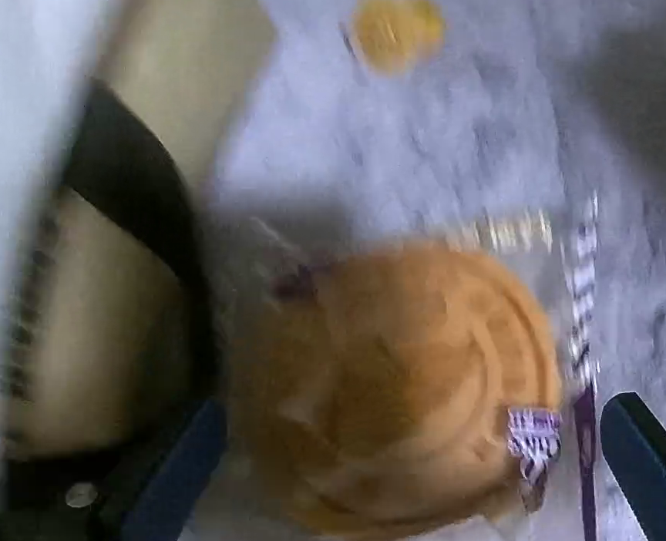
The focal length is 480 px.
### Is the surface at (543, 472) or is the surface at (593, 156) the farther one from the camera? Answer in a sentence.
The surface at (593, 156), it's more distant.

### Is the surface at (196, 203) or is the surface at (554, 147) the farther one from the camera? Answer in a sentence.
The surface at (196, 203), it's more distant.

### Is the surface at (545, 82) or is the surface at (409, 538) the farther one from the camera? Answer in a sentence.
The surface at (545, 82), it's more distant.

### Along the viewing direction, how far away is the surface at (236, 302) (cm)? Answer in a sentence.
The depth is 17.7 centimeters.

